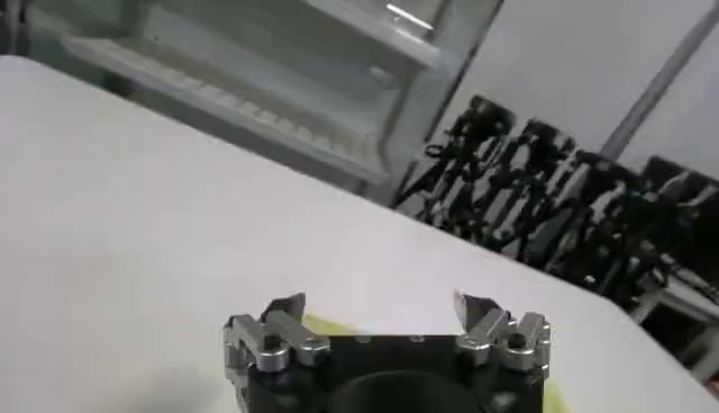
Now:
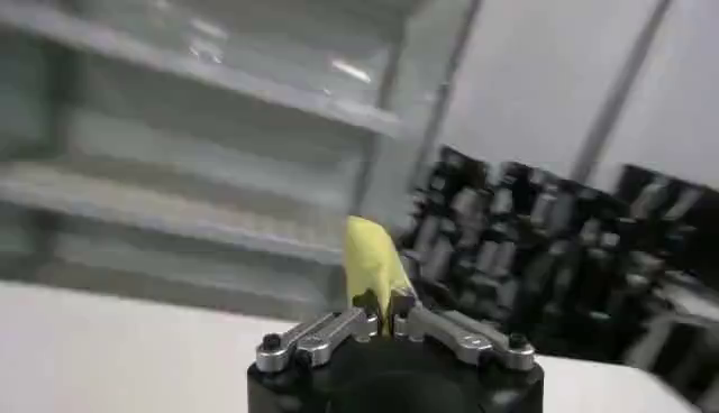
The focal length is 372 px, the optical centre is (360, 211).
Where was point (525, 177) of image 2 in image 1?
[547, 138]
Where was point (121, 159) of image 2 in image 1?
[183, 56]
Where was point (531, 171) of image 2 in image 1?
[555, 133]
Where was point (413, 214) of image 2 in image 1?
[436, 155]
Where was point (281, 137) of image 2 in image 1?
[327, 62]
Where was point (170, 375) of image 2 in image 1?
[227, 175]
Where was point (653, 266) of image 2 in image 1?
[654, 252]
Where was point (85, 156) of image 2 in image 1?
[153, 46]
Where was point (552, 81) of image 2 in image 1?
[598, 57]
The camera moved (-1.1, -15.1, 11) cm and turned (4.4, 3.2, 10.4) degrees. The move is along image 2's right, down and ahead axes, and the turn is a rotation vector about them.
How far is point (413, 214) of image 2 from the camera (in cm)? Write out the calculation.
In image 1: (436, 155)
Lens distortion: small
Without the rotation = (436, 155) rotated by (-4.4, -3.2, -10.4) degrees = (406, 174)
Parallax in y = 174 - 214 = -40 px
Pixels from centre = 174 - 211 = -37 px
Depth = (focal length * move down - pixels from centre * move ahead) / parallax = (372 * (-15.1) - (-37) * 11) / (-40) = (-5617.2 - (-407)) / (-40) = -5210.2 / (-40) = 130.3 cm
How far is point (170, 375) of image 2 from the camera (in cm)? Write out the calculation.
In image 1: (227, 175)
Lens distortion: small
Without the rotation = (227, 175) rotated by (-4.4, -3.2, -10.4) degrees = (202, 230)
Parallax in y = 230 - 375 = -145 px
Pixels from centre = 230 - 211 = 19 px
Depth = (focal length * move down - pixels from centre * move ahead) / parallax = (372 * (-15.1) - 19 * 11) / (-145) = (-5617.2 - 209) / (-145) = -5826.2 / (-145) = 40.2 cm
